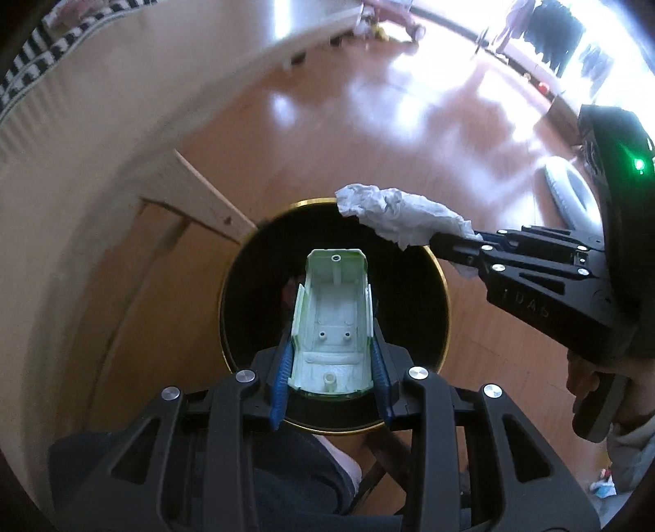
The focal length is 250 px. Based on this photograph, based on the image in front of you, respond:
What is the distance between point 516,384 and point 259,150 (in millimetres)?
1024

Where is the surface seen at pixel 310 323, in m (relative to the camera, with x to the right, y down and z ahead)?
(-0.009, 0.028, 0.122)

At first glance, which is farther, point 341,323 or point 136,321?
point 136,321

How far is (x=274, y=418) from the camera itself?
0.06 metres

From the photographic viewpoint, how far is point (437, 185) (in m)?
0.69

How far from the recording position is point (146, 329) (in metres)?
0.47

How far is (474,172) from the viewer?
74.5cm

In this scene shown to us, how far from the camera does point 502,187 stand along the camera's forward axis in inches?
29.76

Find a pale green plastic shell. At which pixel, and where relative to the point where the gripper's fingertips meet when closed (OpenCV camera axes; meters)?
[332, 315], offset (0.002, -0.010, -0.004)

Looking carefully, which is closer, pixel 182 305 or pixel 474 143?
pixel 182 305

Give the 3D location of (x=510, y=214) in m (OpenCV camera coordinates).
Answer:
(0.646, -0.184, 0.718)

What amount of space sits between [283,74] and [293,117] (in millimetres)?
319

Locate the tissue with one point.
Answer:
(400,213)

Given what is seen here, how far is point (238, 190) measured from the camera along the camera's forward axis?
582 mm

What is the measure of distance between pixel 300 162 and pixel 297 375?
636 millimetres

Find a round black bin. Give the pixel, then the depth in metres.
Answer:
[433,282], 0.290 metres

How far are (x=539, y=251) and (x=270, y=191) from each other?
0.58 metres

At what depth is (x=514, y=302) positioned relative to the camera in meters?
0.10

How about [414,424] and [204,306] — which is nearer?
[414,424]

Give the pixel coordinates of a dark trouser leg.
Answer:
(287, 483)

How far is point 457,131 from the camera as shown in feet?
2.68
